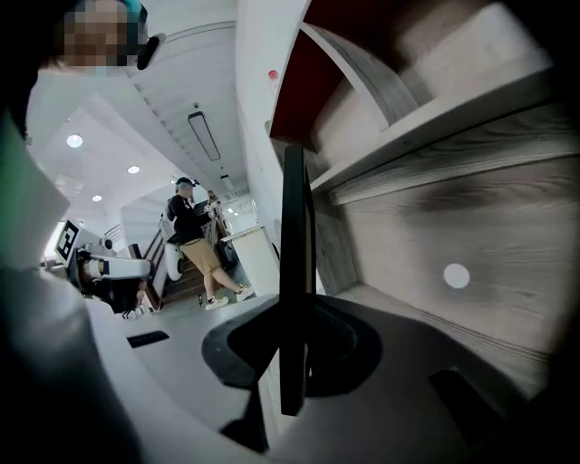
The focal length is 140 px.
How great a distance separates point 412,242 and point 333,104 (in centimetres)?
36.0

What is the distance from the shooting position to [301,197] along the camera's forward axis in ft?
0.317

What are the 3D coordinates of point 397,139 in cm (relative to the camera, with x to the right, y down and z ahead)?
(9.0, -7.7, 8.7)

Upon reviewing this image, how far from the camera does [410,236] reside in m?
0.218

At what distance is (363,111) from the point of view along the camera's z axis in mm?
201

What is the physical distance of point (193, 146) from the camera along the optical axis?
81.00 inches

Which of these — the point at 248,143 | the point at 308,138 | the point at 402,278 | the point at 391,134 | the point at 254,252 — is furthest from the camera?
the point at 248,143

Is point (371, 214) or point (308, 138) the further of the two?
point (308, 138)

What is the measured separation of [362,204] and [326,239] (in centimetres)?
14.6

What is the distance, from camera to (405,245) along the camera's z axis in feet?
0.767

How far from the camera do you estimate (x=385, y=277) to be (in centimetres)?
31.3

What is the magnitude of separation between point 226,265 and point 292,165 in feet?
12.354

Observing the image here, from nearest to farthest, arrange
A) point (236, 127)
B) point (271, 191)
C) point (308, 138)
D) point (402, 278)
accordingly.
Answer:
point (402, 278), point (308, 138), point (271, 191), point (236, 127)

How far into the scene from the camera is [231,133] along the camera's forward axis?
2184 mm

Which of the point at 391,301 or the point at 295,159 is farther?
the point at 391,301

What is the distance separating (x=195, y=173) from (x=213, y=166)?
490 mm

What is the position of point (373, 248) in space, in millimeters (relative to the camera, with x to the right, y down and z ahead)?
(218, 53, 331)

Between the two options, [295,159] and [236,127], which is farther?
[236,127]

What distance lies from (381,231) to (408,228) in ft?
0.232

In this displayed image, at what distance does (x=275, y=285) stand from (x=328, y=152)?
3.921 feet

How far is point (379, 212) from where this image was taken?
27.9 centimetres

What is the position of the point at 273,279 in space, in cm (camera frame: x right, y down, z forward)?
(-17.4, 47.4, 123.0)

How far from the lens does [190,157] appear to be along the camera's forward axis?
2.310 metres
